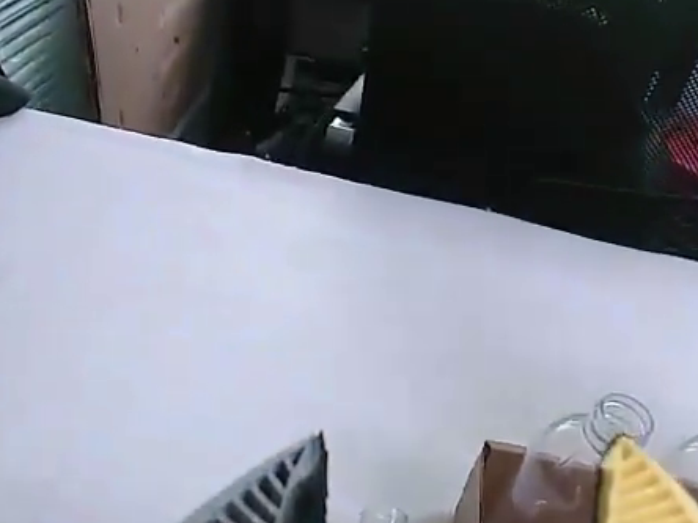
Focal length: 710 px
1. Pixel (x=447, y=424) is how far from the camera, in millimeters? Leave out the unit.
325
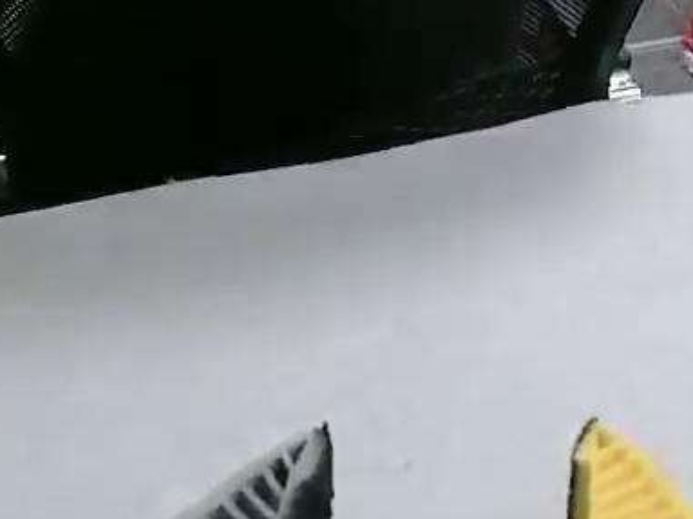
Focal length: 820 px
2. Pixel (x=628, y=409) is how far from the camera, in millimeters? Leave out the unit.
305
